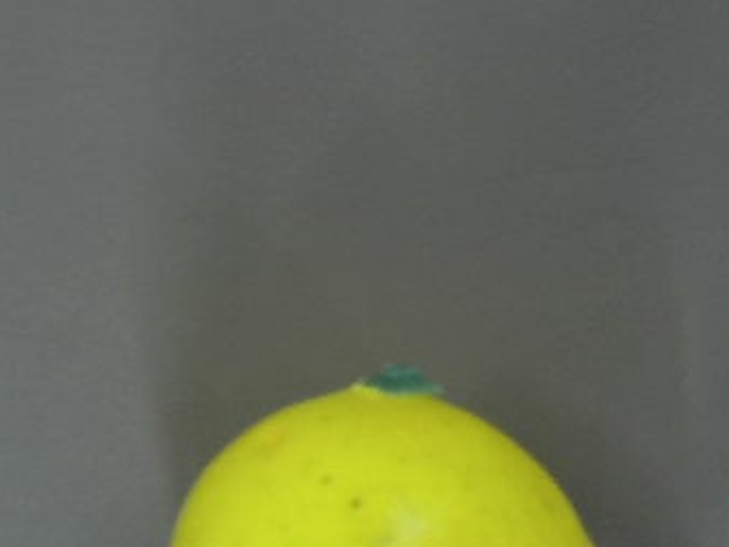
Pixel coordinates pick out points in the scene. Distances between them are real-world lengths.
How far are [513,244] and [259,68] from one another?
5.4cm

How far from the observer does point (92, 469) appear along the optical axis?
175 millimetres

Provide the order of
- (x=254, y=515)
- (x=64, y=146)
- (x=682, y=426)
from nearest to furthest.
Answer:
(x=254, y=515)
(x=64, y=146)
(x=682, y=426)

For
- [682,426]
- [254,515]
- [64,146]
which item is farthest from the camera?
[682,426]

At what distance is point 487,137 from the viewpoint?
17.7 cm

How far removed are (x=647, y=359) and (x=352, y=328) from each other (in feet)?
0.18

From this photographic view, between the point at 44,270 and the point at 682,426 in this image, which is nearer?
the point at 44,270

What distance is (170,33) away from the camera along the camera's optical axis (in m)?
0.17

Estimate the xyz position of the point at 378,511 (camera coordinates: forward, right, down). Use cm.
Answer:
(13.9, 0.2, 3.3)

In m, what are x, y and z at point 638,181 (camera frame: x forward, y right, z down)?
(0.183, 0.049, -0.017)

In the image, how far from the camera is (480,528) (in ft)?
0.46

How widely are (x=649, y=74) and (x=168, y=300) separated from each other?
3.68 inches

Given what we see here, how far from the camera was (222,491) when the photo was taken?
0.15 metres

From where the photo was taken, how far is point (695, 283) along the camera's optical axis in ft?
0.61

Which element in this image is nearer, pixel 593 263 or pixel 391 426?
pixel 391 426

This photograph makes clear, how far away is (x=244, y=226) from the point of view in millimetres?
173

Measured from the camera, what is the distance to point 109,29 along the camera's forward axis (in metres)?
0.16

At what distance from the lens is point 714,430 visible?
7.51 inches

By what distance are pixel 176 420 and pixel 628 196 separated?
90 mm

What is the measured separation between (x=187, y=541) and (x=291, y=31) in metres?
0.08

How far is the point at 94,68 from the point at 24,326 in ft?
0.15

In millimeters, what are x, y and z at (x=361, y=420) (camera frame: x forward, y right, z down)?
(150, -1, 22)

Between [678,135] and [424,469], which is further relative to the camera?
[678,135]
